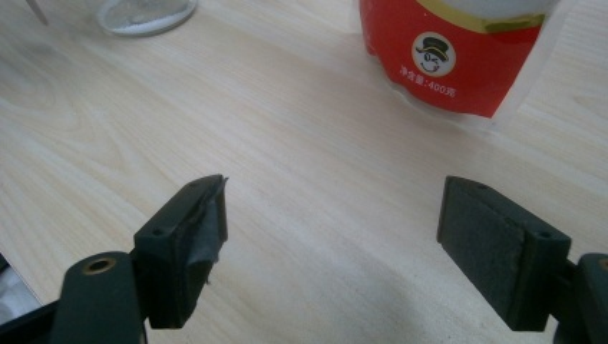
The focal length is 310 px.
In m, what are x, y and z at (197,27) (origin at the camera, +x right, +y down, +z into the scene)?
(-0.079, -0.109, 0.233)

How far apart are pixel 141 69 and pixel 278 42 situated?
0.095 metres

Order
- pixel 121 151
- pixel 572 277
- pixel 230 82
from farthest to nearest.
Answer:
pixel 230 82
pixel 121 151
pixel 572 277

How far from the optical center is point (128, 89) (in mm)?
198

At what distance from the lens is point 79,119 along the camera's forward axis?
0.612 feet

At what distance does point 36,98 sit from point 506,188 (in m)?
0.282

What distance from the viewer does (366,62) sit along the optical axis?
20.1 cm

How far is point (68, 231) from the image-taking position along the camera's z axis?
0.479ft

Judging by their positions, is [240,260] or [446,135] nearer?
[240,260]

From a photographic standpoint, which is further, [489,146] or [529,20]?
[489,146]

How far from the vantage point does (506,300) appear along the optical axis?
0.071m

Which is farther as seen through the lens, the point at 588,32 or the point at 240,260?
the point at 588,32

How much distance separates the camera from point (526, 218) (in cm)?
7.1

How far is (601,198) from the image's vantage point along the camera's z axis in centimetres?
14.3

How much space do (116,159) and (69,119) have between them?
2.02 inches

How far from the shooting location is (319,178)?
155mm

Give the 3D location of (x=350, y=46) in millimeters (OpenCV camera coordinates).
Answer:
(32, -86, 210)

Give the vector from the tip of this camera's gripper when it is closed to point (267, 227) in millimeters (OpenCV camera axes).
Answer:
(-25, 16, 28)

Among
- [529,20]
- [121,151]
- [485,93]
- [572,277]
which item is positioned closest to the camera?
[572,277]

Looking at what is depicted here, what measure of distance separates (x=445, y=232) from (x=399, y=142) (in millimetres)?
78

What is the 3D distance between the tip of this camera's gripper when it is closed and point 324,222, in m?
0.032

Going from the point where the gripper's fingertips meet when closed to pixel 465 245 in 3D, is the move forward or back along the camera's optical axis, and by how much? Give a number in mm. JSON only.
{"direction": "back", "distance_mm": 27}

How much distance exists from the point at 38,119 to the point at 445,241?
0.233 m

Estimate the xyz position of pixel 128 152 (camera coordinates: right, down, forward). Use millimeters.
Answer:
(-96, -11, 171)

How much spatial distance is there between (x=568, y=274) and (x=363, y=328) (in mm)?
71

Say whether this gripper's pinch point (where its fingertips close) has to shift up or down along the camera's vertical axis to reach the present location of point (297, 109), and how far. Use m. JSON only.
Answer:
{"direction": "up", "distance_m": 0.045}

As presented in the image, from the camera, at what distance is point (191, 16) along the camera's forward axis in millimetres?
245
